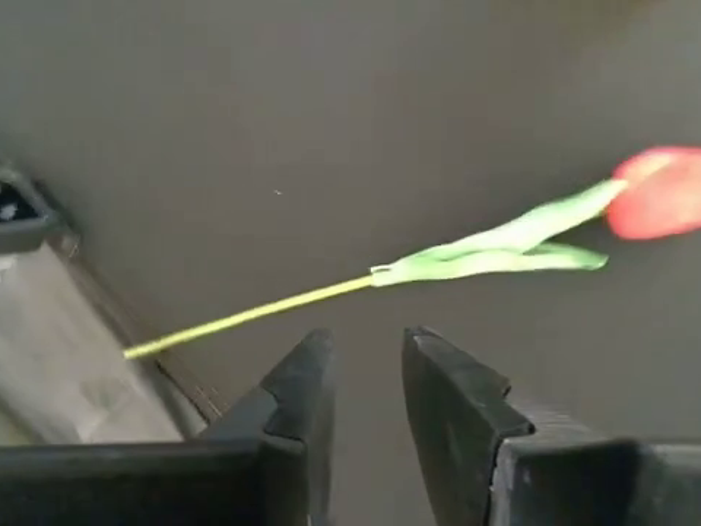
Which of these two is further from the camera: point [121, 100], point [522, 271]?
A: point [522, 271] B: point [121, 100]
B
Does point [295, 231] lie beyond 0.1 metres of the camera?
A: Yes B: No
A
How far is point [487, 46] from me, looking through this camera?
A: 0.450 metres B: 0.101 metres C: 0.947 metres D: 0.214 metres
D
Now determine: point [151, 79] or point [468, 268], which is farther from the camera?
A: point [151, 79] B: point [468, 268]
A
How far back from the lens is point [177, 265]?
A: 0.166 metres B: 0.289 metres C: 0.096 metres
B
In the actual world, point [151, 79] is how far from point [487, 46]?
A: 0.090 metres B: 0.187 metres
B
